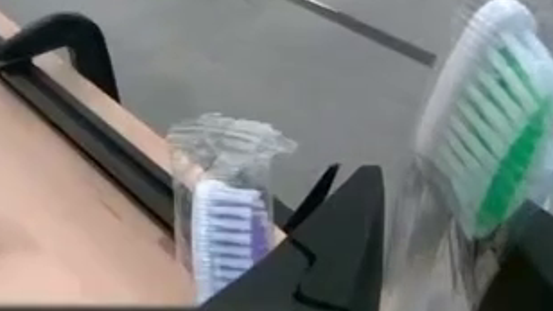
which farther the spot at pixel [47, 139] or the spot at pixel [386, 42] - the spot at pixel [386, 42]
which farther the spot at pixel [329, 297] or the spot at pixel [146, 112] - the spot at pixel [146, 112]
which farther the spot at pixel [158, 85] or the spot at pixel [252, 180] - the spot at pixel [158, 85]
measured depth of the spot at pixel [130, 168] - 36.2 centimetres
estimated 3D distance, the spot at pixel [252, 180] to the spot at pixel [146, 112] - 172.6 centimetres
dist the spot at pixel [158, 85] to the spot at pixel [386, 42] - 79.9 centimetres
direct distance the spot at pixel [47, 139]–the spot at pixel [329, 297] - 37.9 centimetres
